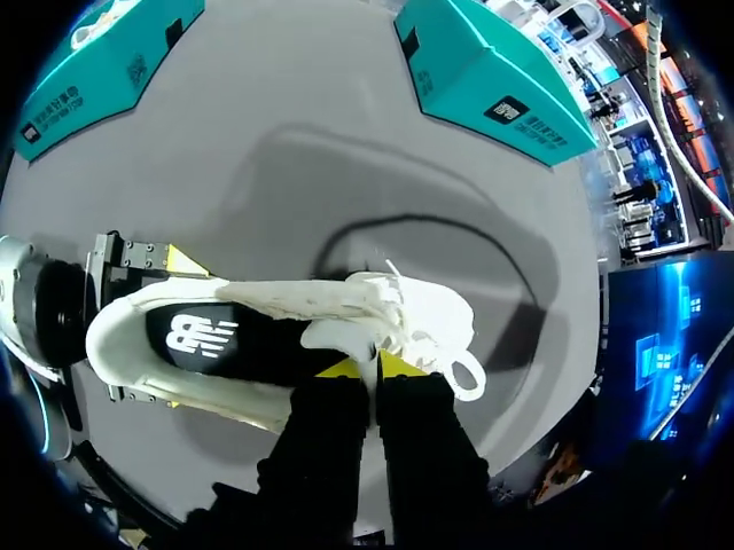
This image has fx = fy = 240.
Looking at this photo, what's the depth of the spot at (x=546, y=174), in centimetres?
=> 39.4 cm.
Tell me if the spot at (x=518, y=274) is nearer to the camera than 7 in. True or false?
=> False.
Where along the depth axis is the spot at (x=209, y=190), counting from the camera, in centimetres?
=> 18.5 cm.
